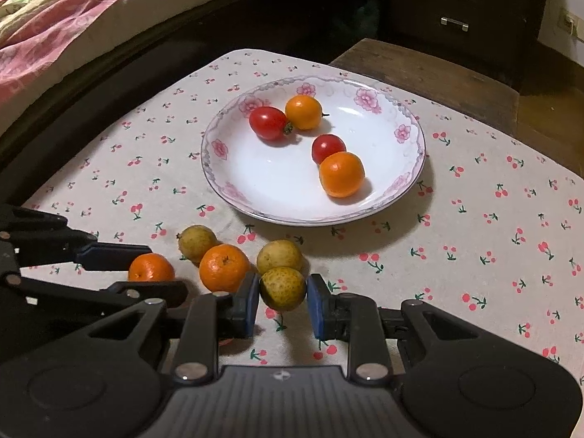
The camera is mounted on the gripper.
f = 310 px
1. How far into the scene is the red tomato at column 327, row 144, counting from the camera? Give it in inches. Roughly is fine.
9in.
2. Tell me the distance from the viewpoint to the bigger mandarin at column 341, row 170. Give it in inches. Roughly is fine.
9in or so.
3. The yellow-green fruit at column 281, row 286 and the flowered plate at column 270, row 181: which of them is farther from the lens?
The more distant is the flowered plate.
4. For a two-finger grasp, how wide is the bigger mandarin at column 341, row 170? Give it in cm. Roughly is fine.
It measures about 3cm.
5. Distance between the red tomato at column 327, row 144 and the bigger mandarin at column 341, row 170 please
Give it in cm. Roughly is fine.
Straight line: 3cm.
